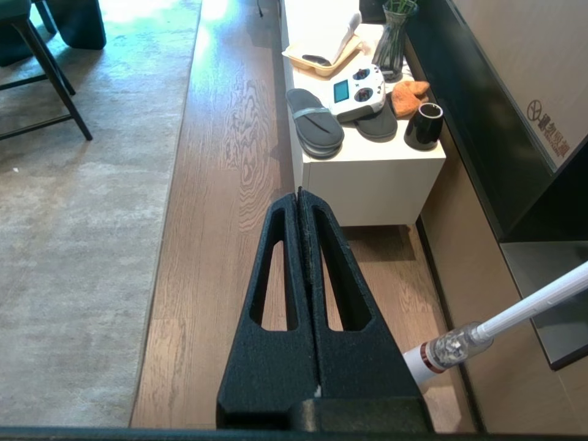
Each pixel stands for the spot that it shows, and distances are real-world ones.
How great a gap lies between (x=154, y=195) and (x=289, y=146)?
592 millimetres

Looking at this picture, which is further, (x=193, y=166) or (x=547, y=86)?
(x=193, y=166)

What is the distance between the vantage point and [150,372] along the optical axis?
3.555 ft

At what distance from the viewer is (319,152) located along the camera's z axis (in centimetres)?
104.7

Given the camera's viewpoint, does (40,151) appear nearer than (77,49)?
Yes

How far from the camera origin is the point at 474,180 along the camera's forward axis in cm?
100.5

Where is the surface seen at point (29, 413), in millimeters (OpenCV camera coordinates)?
(-711, 518, 993)

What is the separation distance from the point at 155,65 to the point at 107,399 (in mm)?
1622

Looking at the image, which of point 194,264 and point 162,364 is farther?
point 194,264

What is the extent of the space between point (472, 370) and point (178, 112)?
4.960 feet

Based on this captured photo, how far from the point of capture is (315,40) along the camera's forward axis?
1278 mm

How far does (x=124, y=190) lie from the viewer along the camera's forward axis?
57.87 inches

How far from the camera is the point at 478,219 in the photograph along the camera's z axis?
1.019m

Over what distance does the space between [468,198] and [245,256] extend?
0.702 meters

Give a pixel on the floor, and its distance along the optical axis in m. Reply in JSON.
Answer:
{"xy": [215, 244], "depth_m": 1.351}

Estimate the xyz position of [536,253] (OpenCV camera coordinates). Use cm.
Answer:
(52.6, 7.1, 89.2)

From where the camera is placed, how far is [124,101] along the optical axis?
1.790m

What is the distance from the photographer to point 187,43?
2124 mm
